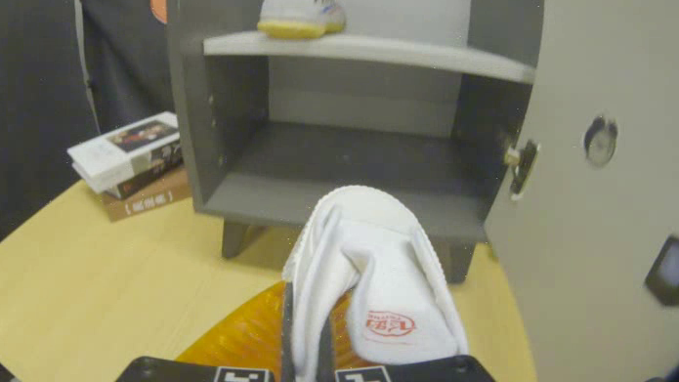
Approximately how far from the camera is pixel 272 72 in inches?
20.70

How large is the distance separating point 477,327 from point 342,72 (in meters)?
0.519

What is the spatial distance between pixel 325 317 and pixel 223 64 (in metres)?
0.362

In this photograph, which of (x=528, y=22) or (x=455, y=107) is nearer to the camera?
(x=528, y=22)

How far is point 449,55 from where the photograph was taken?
0.875 ft

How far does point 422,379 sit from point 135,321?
39.0 centimetres

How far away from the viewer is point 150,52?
0.655 metres

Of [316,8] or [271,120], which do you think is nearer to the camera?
[316,8]

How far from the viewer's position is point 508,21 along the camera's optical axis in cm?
29.2

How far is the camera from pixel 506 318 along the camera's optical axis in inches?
15.02

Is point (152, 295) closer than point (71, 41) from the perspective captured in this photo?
Yes

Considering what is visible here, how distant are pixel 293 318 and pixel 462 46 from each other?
0.516m

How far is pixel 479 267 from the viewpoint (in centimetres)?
48.0

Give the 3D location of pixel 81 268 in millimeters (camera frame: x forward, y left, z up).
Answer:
(350, 388, -154)

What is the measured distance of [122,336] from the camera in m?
0.278

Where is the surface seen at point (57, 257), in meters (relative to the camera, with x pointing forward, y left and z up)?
(0.348, 0.452, -0.147)

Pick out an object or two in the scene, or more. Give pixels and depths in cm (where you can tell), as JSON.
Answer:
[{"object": "shoe cabinet", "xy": [221, 0], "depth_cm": 28.7}, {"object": "floor", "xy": [94, 292], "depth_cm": 32.2}, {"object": "soft white fabric shoe", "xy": [382, 273]}, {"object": "shelf", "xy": [366, 51], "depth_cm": 27.0}]

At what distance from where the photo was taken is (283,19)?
0.838ft
